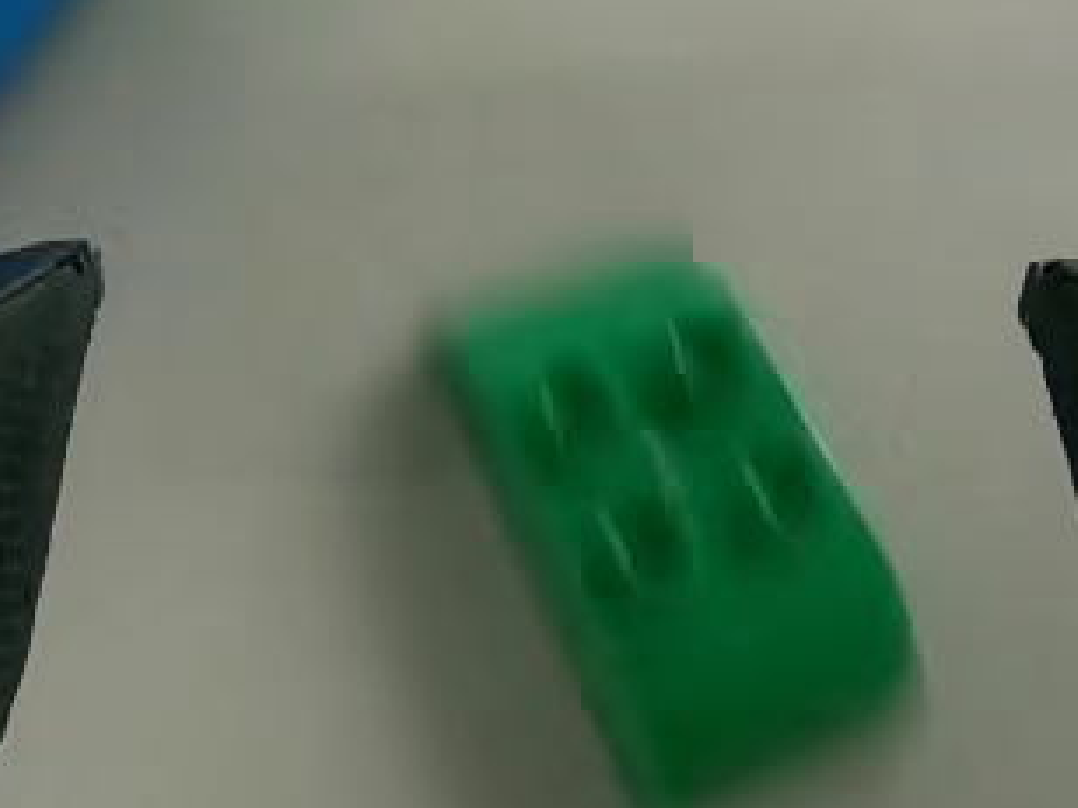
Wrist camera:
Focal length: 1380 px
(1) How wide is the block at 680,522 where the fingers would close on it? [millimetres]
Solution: I'd estimate 34 mm.
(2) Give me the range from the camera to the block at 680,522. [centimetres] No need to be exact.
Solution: Approximately 14 cm.
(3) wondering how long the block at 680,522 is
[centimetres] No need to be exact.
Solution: Approximately 6 cm.
